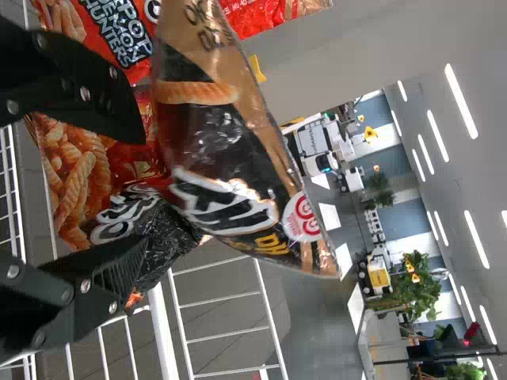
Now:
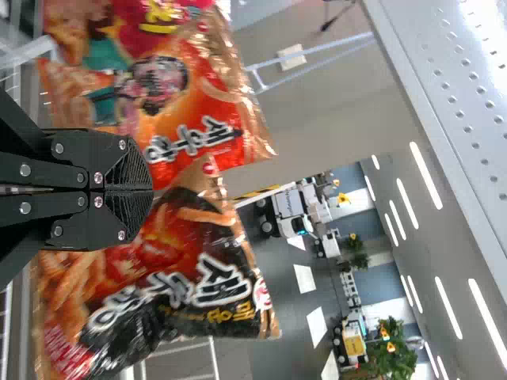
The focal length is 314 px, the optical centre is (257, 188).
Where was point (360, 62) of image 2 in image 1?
out of view
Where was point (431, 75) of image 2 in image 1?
out of view
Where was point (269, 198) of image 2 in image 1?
[292, 136]
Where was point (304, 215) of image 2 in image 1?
[329, 152]
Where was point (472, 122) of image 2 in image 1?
out of view
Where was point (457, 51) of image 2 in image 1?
out of view
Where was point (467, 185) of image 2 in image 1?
out of view
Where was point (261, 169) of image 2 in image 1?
[284, 99]
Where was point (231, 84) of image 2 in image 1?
out of view
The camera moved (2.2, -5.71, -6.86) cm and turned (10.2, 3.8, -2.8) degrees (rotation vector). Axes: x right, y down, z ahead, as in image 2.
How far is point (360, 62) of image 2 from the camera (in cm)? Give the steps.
Match in image 1: out of view, so can't triangulate
Depth: about 139.8 cm
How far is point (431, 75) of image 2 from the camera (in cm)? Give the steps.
Match in image 1: out of view, so can't triangulate
Depth: about 29.4 cm
